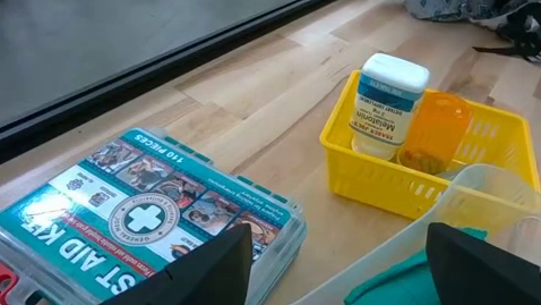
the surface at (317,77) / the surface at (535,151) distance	23.7 centimetres
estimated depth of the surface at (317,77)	41.0 centimetres
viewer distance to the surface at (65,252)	18.6 centimetres
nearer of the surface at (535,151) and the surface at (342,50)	the surface at (535,151)
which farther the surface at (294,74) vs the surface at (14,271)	the surface at (294,74)
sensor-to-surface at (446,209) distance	22.1 centimetres
